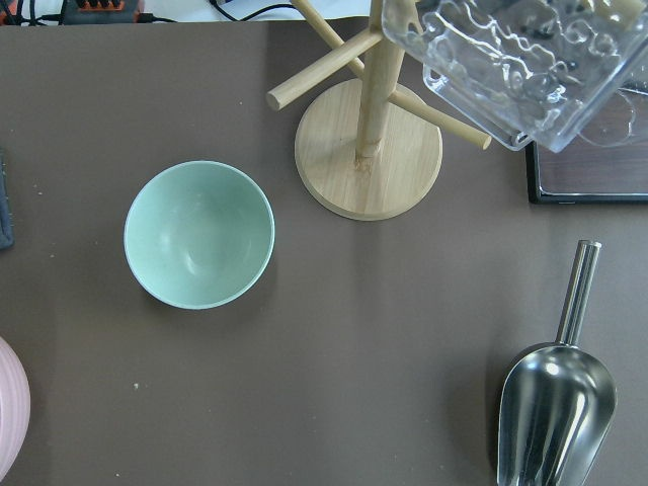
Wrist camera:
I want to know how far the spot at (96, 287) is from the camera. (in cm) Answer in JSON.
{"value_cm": 46.7}

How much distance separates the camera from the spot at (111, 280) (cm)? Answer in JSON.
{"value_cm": 46.7}

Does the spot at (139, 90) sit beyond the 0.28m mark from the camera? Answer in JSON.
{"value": true}

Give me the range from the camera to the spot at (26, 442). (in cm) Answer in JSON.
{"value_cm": 44.4}

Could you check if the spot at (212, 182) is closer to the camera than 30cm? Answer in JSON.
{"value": false}

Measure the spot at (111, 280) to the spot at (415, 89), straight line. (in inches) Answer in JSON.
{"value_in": 14.4}

